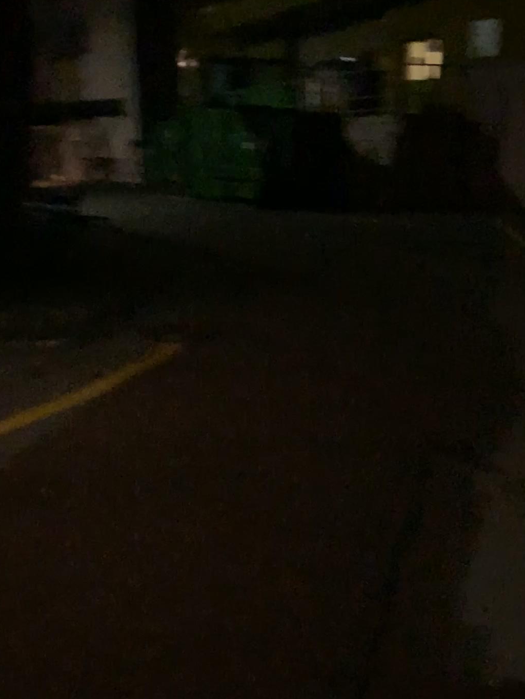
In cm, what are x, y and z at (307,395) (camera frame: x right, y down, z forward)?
(28, 28, 500)

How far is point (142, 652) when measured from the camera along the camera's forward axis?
2.46 meters

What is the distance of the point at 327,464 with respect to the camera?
397cm

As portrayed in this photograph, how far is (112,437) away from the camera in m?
4.28

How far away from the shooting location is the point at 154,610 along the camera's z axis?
2690mm

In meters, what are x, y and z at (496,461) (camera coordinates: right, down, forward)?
(1.16, 0.55, 4.09)

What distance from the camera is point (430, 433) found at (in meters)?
4.40

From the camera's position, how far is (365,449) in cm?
418

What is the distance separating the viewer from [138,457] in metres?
4.03

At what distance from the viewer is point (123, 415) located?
15.2 feet

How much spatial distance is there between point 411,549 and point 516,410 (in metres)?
1.88

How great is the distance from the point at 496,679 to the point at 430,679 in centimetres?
19

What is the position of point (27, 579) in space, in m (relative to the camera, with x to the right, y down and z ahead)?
(-0.83, 0.82, 2.84)

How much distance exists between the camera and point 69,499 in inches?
139

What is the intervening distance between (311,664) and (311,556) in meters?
0.67
